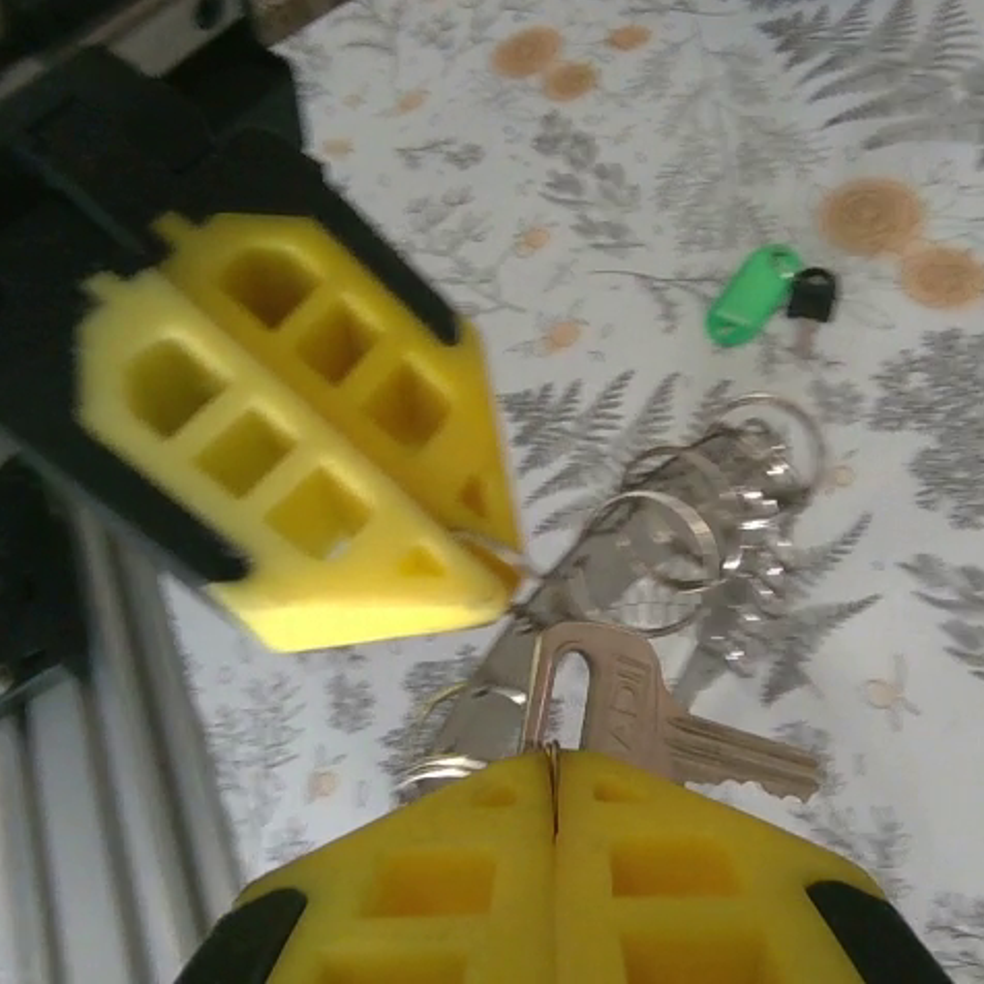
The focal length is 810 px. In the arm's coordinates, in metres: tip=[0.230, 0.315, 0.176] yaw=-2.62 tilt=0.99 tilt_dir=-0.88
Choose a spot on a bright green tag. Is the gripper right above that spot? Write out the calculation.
Bright green tag: pixel (755, 294)
Where the gripper would land: (696, 887)
Gap right in the picture ≈ 0.046 m
Gap up in the picture ≈ 0.202 m
Picture right, in the arm's axes = (cos(yaw), sin(yaw)) = (cos(-2.62), sin(-2.62)) = (-0.867, -0.498)
Picture up, in the arm's axes = (-sin(yaw), cos(yaw)) = (0.498, -0.867)
Move = gap right × picture right + gap up × picture up = 0.046 × (-0.867, -0.498) + 0.202 × (0.498, -0.867) = (0.061, -0.198) m
Target = tip + move = (0.230, 0.315) + (0.061, -0.198) = (0.291, 0.117) m
Distance to move = √(0.061² + (-0.198)²) = 0.207 m
Lined up (within 0.02 m)? 0.207 ≥ 0.02, so no
